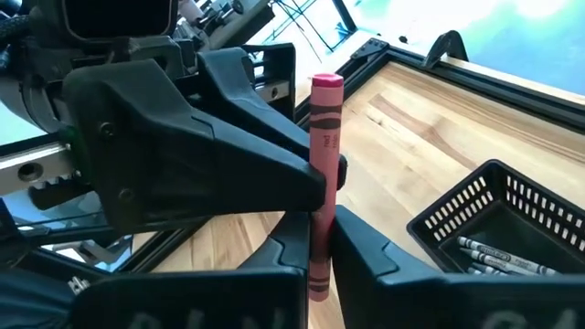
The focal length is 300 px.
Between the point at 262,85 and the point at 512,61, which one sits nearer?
the point at 262,85

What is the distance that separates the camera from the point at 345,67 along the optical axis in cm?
61.3

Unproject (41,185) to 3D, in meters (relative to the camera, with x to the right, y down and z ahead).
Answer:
(-0.087, 0.007, 0.099)

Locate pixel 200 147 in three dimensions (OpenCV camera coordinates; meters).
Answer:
(-0.030, -0.005, 0.091)

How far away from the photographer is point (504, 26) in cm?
162.0

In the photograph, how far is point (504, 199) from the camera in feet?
0.99

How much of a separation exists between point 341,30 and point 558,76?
6.177ft

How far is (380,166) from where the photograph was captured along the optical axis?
0.44 m

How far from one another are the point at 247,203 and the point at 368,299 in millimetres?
48

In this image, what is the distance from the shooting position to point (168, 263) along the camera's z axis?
60.1 centimetres

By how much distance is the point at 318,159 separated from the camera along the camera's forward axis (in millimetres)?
84

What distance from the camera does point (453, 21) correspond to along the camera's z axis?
1890 millimetres

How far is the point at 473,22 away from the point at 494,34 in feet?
0.70

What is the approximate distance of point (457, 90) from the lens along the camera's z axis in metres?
0.43

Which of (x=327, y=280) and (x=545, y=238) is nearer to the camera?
(x=327, y=280)

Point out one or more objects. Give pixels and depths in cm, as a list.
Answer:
- black bin [498,224]: 30.0 cm

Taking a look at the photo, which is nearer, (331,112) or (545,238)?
(331,112)

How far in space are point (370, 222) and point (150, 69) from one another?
34.3 cm
